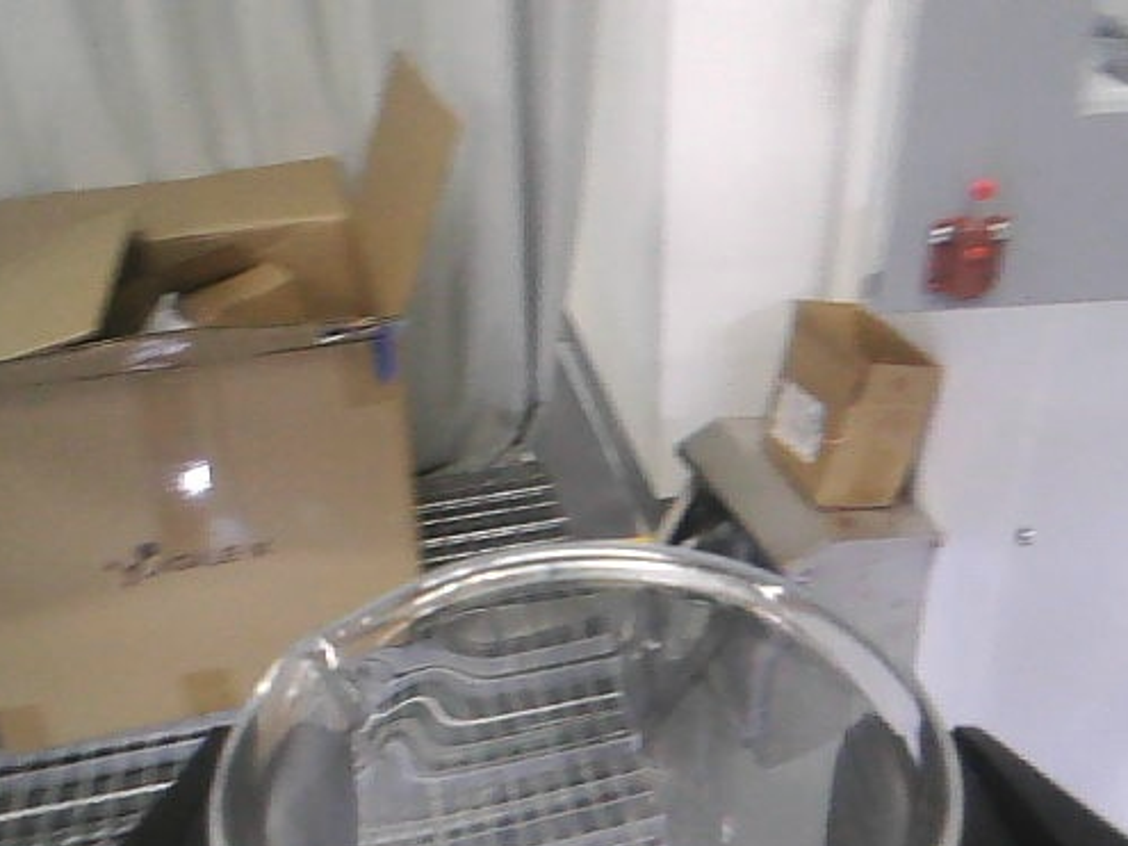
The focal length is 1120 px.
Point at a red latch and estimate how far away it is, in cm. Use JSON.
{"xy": [967, 245], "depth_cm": 54.3}
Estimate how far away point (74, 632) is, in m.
1.257
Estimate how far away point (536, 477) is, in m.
1.795
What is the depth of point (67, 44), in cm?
152.8
